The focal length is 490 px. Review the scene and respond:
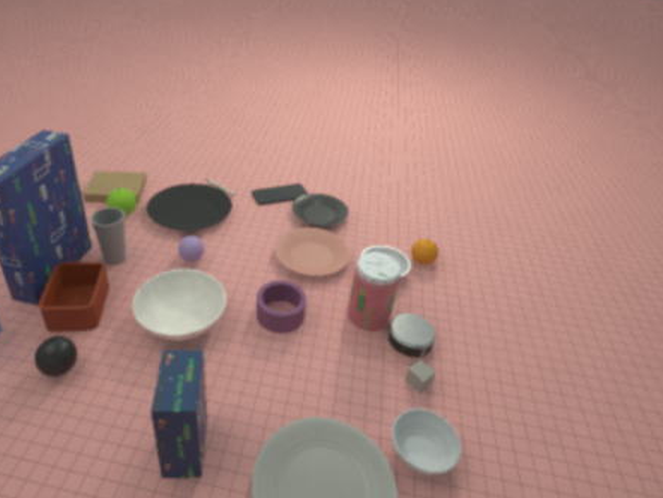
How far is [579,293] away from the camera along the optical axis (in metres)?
1.15

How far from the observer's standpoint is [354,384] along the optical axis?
877 millimetres

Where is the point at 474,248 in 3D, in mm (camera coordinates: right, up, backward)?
(340, 5, -1231)

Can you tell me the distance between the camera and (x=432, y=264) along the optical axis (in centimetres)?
116.2

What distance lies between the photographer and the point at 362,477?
0.75 m

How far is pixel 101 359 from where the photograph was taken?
84.3 centimetres

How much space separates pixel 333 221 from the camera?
1.24 meters

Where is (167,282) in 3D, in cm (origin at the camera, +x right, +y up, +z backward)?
(-33.0, -6.7, -96.2)

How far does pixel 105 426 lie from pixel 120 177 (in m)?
0.71

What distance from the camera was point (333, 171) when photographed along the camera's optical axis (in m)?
1.45

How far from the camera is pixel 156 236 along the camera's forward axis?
3.681ft

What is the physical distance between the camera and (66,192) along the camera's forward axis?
924 mm

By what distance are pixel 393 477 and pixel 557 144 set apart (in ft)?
4.60

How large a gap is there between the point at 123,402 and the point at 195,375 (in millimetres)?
219

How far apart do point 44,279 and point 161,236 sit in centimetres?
27.9

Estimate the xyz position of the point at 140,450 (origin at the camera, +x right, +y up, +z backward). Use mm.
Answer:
(-287, -300, -732)
